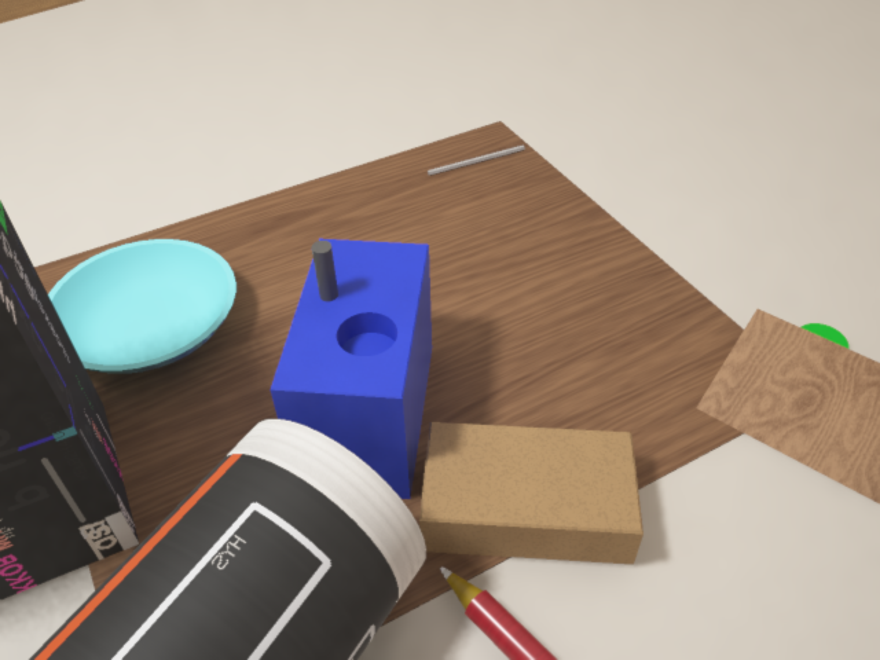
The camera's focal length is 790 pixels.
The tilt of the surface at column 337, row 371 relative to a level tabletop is 0 deg.
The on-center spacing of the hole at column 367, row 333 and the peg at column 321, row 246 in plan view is 1.0 inches.
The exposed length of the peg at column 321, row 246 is 0.9 inches.
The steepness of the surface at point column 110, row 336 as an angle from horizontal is 0 deg.
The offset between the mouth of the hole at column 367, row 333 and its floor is 0.4 inches.
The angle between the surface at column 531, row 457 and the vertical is 90 deg.
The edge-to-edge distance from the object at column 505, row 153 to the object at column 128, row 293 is 5.2 inches.
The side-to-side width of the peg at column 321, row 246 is 0.3 inches.
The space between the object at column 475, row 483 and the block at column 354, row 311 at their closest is 0.2 inches.
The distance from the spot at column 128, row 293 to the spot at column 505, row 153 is 8.6 inches.
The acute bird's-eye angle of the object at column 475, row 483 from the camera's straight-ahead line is 85 deg.
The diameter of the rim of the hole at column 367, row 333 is 0.8 inches.
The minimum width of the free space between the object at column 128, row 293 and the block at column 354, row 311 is 1.7 inches.
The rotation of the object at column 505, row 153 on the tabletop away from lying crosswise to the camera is 24 deg.
